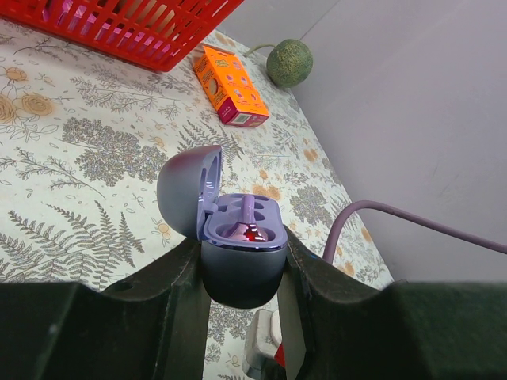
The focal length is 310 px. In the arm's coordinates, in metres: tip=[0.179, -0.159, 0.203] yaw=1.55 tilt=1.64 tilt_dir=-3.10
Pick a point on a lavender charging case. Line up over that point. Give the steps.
Lavender charging case: pixel (242, 271)
Where the gripper would land: (85, 334)
Offset right in the picture ≈ -0.028 m (as if seen from straight overhead; perspective puts the point's pixel right of the landing spot)
Offset up in the picture ≈ -0.047 m (as if seen from straight overhead; perspective puts the point's pixel above the landing spot)
Picture right, in the arm's axes = (cos(yaw), sin(yaw)) = (cos(1.55), sin(1.55)) = (0.021, 1.000)
Picture up, in the arm's axes = (-sin(yaw), cos(yaw)) = (-1.000, 0.021)
Move = offset right × picture right + offset up × picture up = -0.028 × (0.021, 1.000) + (-0.047) × (-1.000, 0.021) = (0.046, -0.029) m
Goal = tip + move = (0.179, -0.159) + (0.046, -0.029) = (0.225, -0.188) m
Distance to move = √(0.046² + (-0.029)²) = 0.054 m
Lined up before moving (within 0.02 m)? 0.054 ≥ 0.02, so no
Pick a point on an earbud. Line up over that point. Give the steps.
Earbud: pixel (245, 229)
Where the gripper would land: (85, 334)
Offset right in the picture ≈ -0.030 m (as if seen from straight overhead; perspective puts the point's pixel right of the landing spot)
Offset up in the picture ≈ -0.036 m (as if seen from straight overhead; perspective puts the point's pixel above the landing spot)
Picture right, in the arm's axes = (cos(yaw), sin(yaw)) = (cos(1.55), sin(1.55)) = (0.021, 1.000)
Picture up, in the arm's axes = (-sin(yaw), cos(yaw)) = (-1.000, 0.021)
Move = offset right × picture right + offset up × picture up = -0.030 × (0.021, 1.000) + (-0.036) × (-1.000, 0.021) = (0.035, -0.031) m
Goal = tip + move = (0.179, -0.159) + (0.035, -0.031) = (0.214, -0.190) m
Distance to move = √(0.035² + (-0.031)²) = 0.047 m
Lined up before moving (within 0.02 m)? 0.047 ≥ 0.02, so no
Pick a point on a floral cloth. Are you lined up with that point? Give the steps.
Floral cloth: pixel (92, 123)
Where the gripper would land: (85, 334)
Offset right in the picture ≈ -0.078 m (as if seen from straight overhead; perspective puts the point's pixel right of the landing spot)
Offset up in the picture ≈ 0.214 m
Picture right, in the arm's axes = (cos(yaw), sin(yaw)) = (cos(1.55), sin(1.55)) = (0.021, 1.000)
Picture up, in the arm's axes = (-sin(yaw), cos(yaw)) = (-1.000, 0.021)
Move = offset right × picture right + offset up × picture up = -0.078 × (0.021, 1.000) + 0.214 × (-1.000, 0.021) = (-0.216, -0.074) m
Goal = tip + move = (0.179, -0.159) + (-0.216, -0.074) = (-0.037, -0.233) m
Distance to move = √((-0.216)² + (-0.074)²) = 0.228 m
Lined up (within 0.02 m)? 0.228 ≥ 0.02, so no
